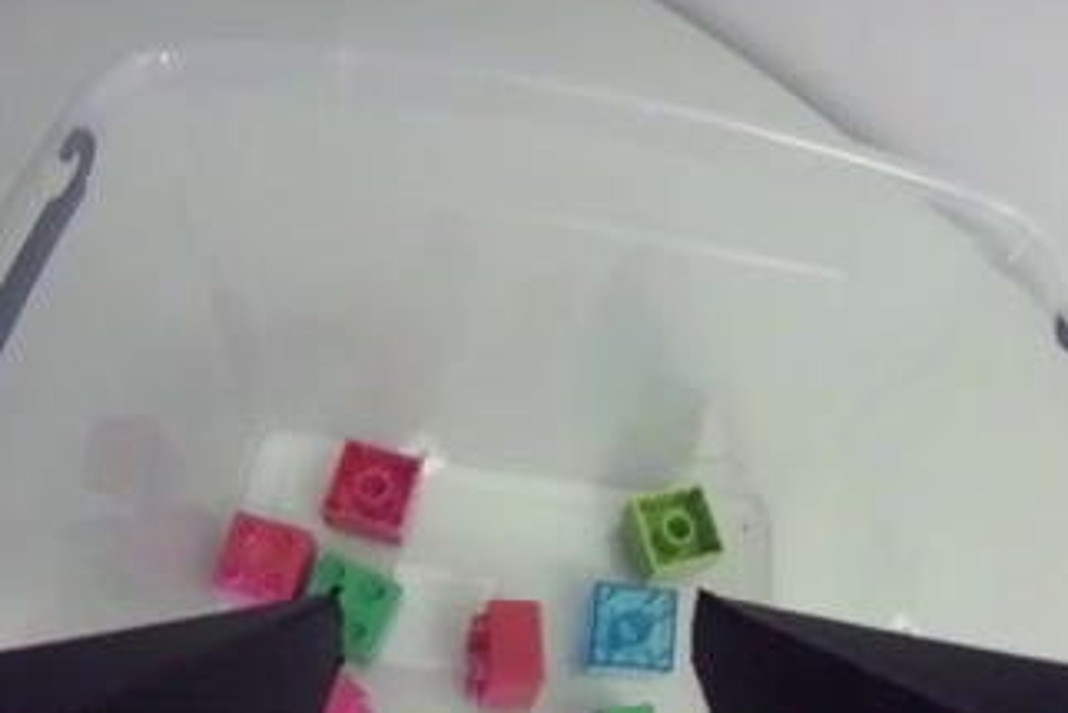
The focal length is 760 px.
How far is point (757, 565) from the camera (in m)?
0.31
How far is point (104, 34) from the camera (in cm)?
43.8
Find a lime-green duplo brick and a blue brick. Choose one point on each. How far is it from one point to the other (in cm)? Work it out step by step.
Lime-green duplo brick: pixel (671, 532), depth: about 30.2 cm
Blue brick: pixel (628, 608), depth: about 27.6 cm
Gap across the image: about 3.2 cm
Depth gap = 30.2 - 27.6 = 2.6 cm
Distance = sqrt(gap across the image^2 + depth gap^2) = sqrt(3.2^2 + 2.6^2) = 4.1 cm
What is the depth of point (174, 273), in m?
0.22
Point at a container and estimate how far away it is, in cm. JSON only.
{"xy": [598, 293], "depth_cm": 23.0}
